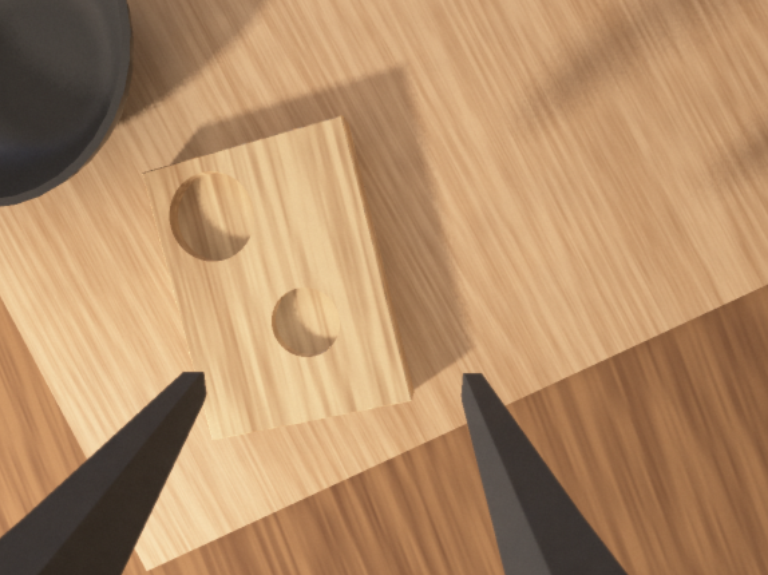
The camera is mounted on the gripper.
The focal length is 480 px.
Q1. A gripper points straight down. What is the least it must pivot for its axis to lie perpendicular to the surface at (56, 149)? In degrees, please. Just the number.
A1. 28

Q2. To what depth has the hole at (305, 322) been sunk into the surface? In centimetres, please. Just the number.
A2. 0.5

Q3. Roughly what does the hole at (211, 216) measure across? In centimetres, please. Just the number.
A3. 3.2

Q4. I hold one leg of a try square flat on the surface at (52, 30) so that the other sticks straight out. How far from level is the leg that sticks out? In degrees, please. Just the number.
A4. 90

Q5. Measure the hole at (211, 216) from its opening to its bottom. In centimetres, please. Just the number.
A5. 0.6

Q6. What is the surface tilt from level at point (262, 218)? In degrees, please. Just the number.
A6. 0

